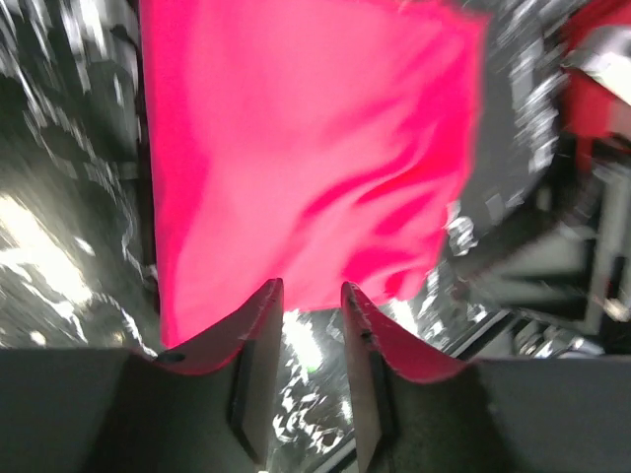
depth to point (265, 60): 193 millimeters
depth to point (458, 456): 39 millimeters
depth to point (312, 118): 214 millimeters
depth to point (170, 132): 184 millimeters
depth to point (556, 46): 344 millimeters
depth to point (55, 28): 175 millimeters
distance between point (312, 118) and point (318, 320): 164 millimeters
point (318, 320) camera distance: 311 millimeters
